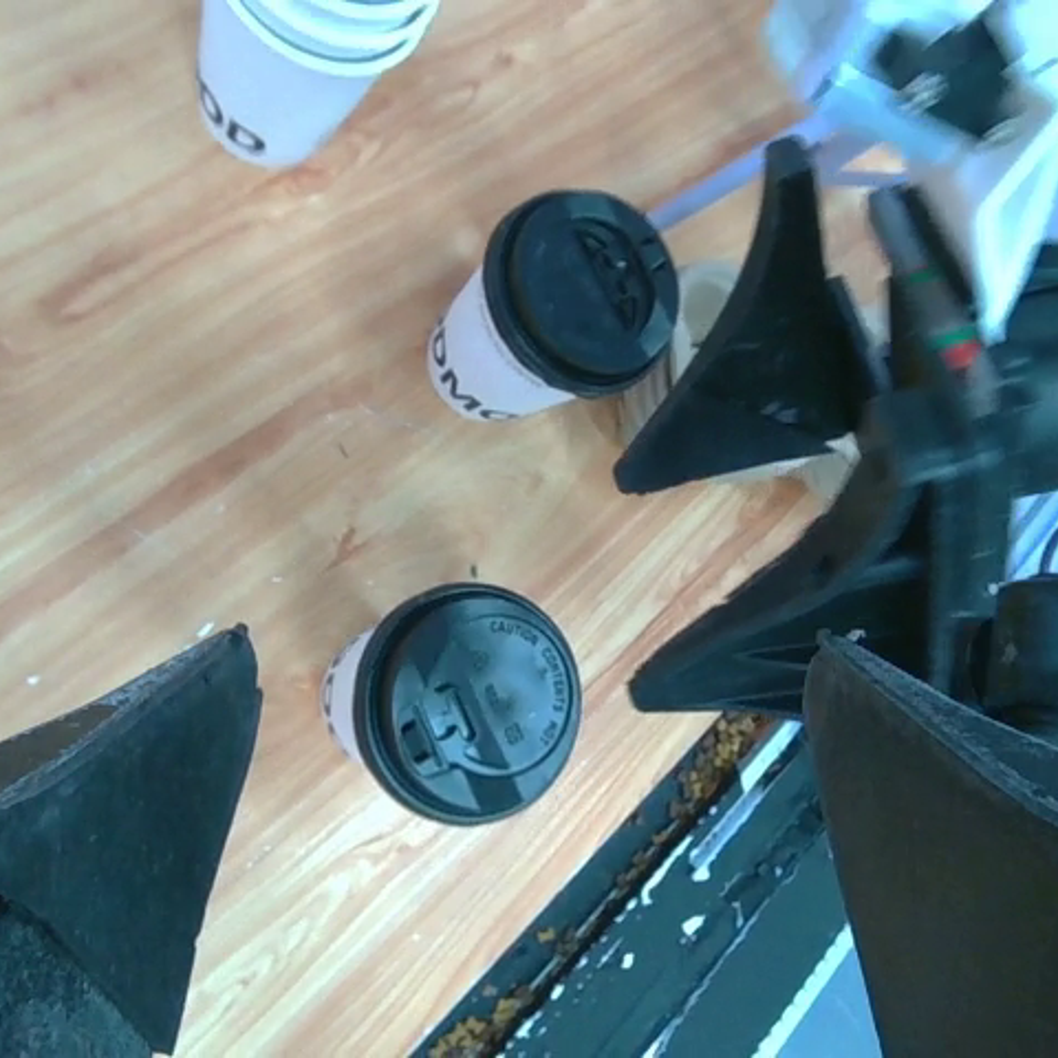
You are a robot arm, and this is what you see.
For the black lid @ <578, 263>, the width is 8.5 centimetres.
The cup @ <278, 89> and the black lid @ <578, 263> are 14.2 centimetres apart.
